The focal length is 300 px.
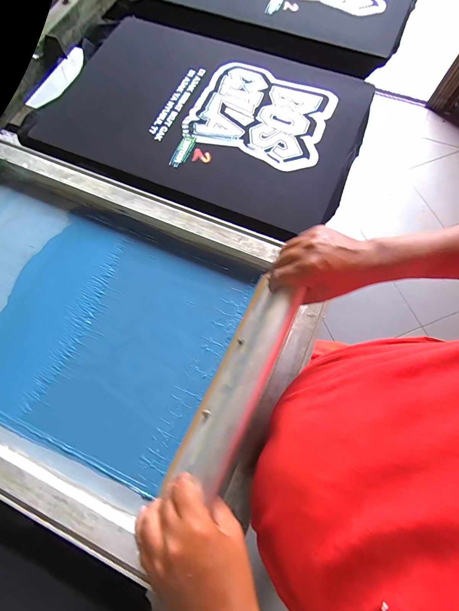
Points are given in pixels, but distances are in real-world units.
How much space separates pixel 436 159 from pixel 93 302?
1.991m

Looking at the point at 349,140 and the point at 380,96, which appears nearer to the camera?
the point at 349,140

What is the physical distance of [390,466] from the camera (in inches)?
8.42

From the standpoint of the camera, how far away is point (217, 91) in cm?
62.9

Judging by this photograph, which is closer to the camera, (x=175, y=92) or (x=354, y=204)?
(x=175, y=92)

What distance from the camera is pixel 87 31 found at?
72.2cm

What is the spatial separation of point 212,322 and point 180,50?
0.620m

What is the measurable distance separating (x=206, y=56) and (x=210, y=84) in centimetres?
8.1

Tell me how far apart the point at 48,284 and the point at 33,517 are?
32.5 centimetres

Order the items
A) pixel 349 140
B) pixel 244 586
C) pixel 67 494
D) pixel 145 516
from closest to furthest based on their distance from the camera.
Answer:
pixel 244 586 → pixel 145 516 → pixel 67 494 → pixel 349 140

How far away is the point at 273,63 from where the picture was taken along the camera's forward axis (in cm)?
65.5

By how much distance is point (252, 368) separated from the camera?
0.323m

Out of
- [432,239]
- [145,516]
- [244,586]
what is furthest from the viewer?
[432,239]

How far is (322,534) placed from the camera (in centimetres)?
23.5

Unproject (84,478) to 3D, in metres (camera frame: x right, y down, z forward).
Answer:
(-0.193, 0.231, 0.407)

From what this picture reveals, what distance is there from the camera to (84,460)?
16.31 inches

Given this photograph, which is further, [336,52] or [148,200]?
[336,52]

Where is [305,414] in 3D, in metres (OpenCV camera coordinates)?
(0.076, 0.109, 0.304)

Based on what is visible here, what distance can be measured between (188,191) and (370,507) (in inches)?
20.41

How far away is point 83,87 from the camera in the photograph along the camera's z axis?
661 millimetres

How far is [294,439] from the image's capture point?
29.5 cm

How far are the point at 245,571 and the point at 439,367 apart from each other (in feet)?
0.769

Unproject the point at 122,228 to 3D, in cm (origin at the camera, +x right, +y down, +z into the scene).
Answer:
(-18.6, -13.4, 53.2)
